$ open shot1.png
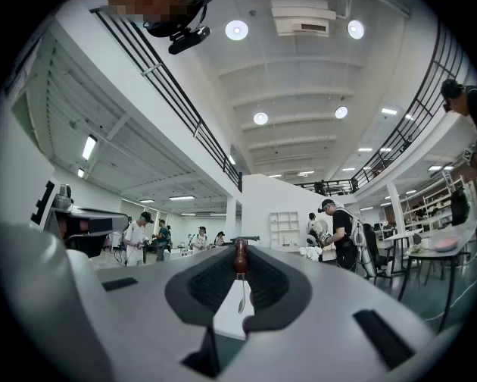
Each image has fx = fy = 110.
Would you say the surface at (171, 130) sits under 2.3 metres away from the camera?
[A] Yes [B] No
A
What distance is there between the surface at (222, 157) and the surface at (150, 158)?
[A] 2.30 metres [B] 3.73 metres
A
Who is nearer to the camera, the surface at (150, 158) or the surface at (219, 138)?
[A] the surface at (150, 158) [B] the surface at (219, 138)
A
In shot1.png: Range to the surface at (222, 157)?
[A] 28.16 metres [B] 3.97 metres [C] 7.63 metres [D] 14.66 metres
B
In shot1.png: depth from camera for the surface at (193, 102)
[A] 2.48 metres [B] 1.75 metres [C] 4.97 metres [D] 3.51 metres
A
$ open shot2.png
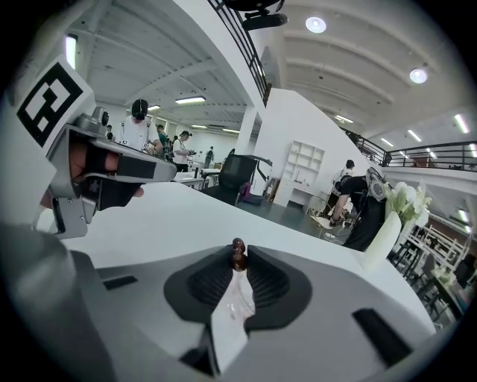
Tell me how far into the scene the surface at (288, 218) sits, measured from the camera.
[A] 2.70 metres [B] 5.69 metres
A
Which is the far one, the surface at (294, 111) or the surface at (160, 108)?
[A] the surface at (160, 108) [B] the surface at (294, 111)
A
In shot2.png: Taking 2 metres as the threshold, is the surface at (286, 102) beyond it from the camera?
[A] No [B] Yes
B
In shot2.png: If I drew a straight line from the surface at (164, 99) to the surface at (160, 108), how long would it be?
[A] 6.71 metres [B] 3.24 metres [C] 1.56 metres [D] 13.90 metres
C
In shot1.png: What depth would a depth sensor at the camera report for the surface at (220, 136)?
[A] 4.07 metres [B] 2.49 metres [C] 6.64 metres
A
